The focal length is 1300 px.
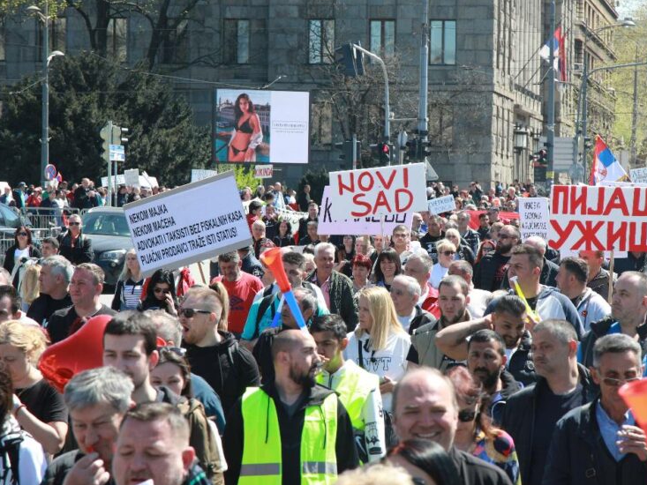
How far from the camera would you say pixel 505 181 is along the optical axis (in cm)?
6042

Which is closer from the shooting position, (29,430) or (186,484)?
(186,484)

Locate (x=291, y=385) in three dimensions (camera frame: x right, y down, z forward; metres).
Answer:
(-0.14, 0.64, 5.84)

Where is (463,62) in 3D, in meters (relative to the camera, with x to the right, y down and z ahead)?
(6.01, -7.74, 55.48)

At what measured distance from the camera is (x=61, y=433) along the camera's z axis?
6.01 metres

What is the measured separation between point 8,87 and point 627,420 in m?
51.4

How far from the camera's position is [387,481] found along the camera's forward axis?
340 cm

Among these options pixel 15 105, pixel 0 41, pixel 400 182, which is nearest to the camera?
pixel 400 182

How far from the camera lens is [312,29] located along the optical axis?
5647 cm

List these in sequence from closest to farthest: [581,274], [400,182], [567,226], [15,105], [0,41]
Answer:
1. [581,274]
2. [567,226]
3. [400,182]
4. [15,105]
5. [0,41]

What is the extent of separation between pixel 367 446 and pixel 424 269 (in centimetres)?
443

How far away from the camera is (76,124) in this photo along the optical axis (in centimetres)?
4800

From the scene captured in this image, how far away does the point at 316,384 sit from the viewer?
5908 millimetres

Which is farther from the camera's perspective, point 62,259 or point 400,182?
point 400,182

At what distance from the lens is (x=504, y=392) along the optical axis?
20.5 ft

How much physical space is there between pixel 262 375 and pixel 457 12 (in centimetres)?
4918

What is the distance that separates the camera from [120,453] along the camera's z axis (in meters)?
4.00

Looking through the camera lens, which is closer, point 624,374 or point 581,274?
point 624,374

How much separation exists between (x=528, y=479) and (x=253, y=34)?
2074 inches

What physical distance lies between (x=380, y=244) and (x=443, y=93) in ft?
135

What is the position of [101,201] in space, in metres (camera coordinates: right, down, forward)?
(-6.24, -1.16, 36.98)

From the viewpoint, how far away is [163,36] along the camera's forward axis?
57.4 metres

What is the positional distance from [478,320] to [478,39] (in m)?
48.8
